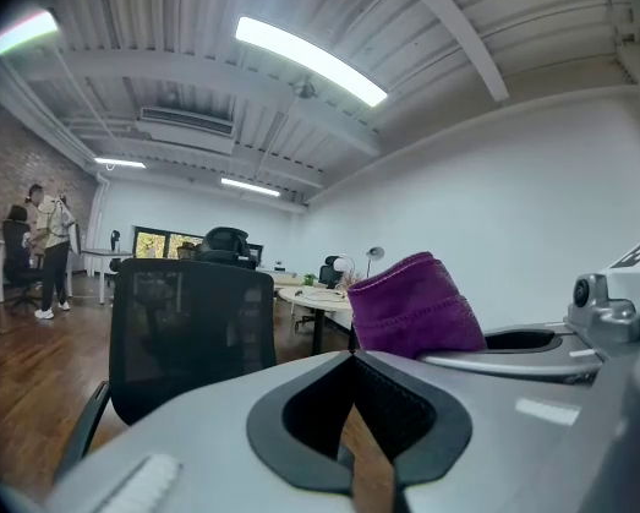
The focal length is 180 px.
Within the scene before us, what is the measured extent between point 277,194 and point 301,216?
128.3cm

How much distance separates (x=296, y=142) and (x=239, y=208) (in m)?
2.557

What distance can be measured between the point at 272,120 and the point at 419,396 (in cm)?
322.1

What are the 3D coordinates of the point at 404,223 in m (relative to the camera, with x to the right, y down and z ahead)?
(0.985, -0.400, 2.017)

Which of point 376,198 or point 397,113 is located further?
point 376,198

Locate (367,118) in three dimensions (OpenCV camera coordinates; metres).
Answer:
(0.572, -1.838, 2.068)

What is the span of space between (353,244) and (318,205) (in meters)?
1.726

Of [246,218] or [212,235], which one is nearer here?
[212,235]

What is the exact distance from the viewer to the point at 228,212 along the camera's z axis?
180.66 inches

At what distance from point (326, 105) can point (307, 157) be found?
143.6 cm

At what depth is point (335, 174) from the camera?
338.1 cm

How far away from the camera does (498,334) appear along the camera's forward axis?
0.298 feet

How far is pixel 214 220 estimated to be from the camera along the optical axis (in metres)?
4.468

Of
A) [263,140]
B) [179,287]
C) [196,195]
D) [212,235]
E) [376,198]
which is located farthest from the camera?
[196,195]

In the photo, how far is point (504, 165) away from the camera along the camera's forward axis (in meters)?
1.031

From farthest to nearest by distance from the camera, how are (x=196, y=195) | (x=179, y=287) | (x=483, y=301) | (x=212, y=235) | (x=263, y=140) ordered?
(x=196, y=195)
(x=263, y=140)
(x=483, y=301)
(x=212, y=235)
(x=179, y=287)

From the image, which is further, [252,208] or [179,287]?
[252,208]

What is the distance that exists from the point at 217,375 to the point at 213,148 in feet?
11.010

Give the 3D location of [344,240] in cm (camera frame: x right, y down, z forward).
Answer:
(40.5, -27.0, 306.8)

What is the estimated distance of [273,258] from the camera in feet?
17.074

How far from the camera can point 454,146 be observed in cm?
145.9

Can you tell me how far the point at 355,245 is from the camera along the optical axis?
2789 mm

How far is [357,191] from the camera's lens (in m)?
2.919
